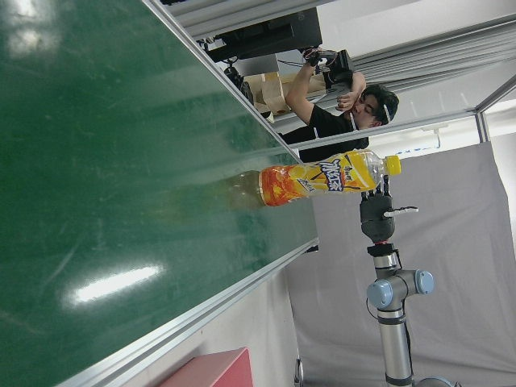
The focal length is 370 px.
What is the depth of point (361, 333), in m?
1.564
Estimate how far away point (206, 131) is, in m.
0.402
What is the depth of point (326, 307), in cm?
161.4
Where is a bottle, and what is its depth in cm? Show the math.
Position in the image: (353, 171)
Opposite edges: (327, 158), (332, 192)
Size in pixels = sqrt((332 - 327)**2 + (192 - 158)**2) = 34 px
Physical size ~ 5.5 cm
Distance from the camera = focal length * physical size / size in pixels = 370 * 5.5 / 34 = 59.9 cm
